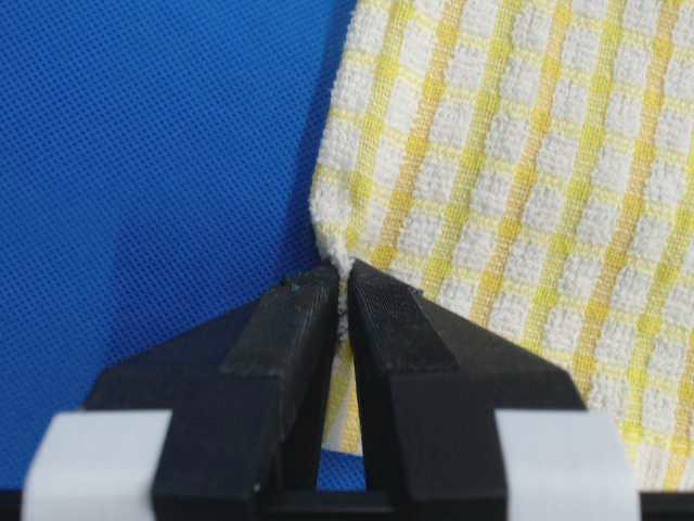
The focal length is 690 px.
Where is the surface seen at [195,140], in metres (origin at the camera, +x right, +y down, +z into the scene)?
(-0.031, -0.026, 0.156)

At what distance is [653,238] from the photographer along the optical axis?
0.176 metres

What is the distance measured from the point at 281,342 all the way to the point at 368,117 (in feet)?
0.302

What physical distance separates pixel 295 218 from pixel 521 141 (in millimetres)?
62

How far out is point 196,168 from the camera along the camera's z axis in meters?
0.157

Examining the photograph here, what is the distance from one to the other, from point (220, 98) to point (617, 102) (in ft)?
0.332

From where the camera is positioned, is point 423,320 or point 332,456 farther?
point 332,456

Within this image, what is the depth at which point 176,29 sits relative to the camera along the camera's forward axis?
15.5 centimetres

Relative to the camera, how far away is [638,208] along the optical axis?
176mm

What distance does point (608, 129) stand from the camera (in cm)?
17.6

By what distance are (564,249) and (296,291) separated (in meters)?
0.084

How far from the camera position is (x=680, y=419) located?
0.580 ft

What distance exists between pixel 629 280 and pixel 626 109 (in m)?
0.044

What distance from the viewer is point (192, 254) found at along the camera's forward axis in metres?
0.158

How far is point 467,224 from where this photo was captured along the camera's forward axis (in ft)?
0.567

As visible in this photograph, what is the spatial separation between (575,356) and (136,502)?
0.138 meters

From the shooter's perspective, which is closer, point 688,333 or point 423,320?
point 423,320

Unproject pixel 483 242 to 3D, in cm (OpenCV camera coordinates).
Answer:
(3.8, -0.3, 17.3)

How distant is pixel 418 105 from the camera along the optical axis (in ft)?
0.569

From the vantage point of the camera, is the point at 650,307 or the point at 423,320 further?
the point at 650,307

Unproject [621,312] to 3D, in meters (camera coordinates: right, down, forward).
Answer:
(0.074, 0.015, 0.176)
